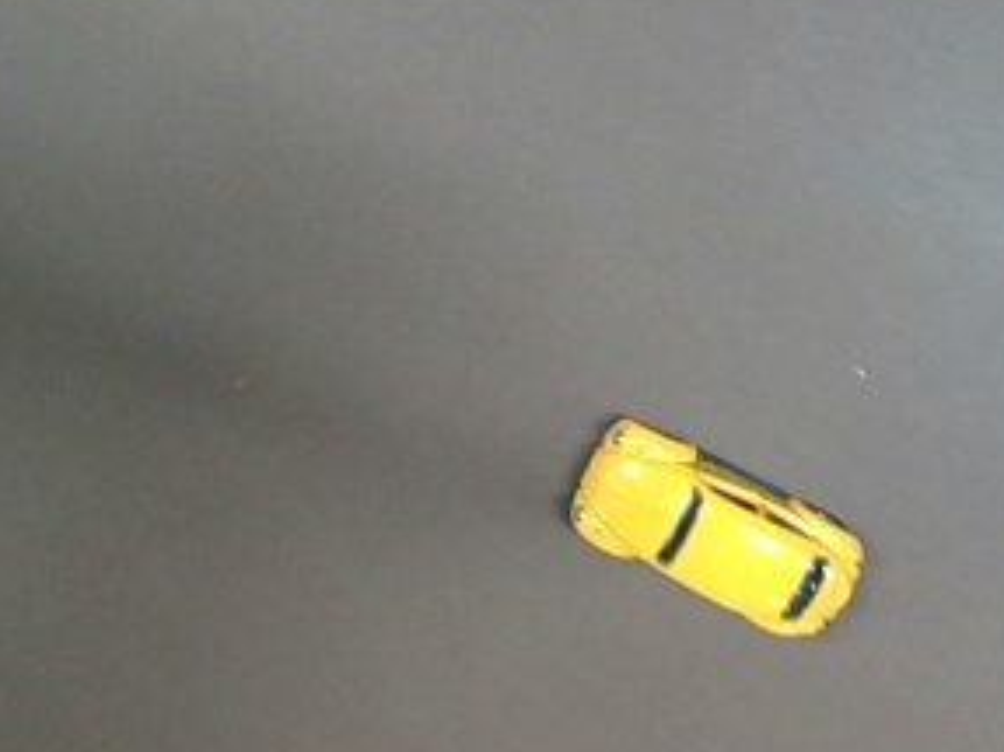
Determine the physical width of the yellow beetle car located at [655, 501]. 4.4 centimetres
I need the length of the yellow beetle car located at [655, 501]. 10.3 centimetres
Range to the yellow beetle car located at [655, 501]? 45.9 centimetres
